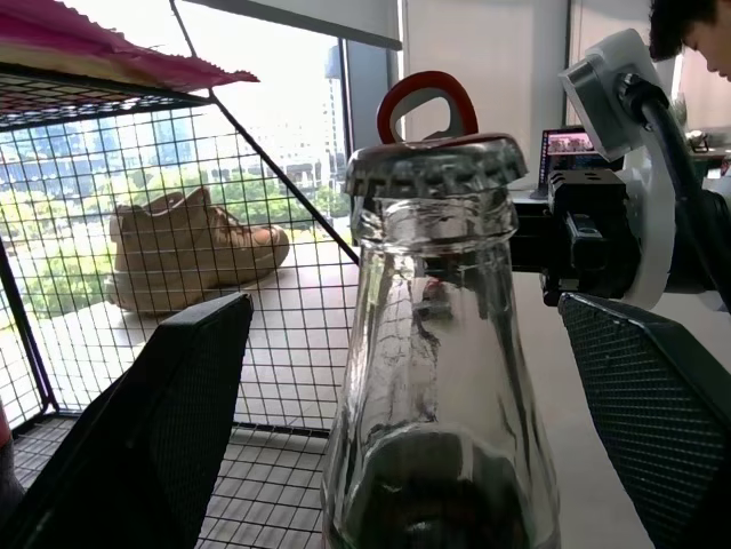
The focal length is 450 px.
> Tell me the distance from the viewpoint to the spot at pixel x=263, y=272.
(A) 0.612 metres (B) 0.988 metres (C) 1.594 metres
(A)
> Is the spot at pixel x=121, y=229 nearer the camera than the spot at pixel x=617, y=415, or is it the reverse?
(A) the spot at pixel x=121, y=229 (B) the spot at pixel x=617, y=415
(B)
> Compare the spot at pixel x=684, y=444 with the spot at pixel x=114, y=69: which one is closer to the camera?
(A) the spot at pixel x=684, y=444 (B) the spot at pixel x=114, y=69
(A)
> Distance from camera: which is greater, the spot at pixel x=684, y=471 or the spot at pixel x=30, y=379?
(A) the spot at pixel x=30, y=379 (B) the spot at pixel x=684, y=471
(A)
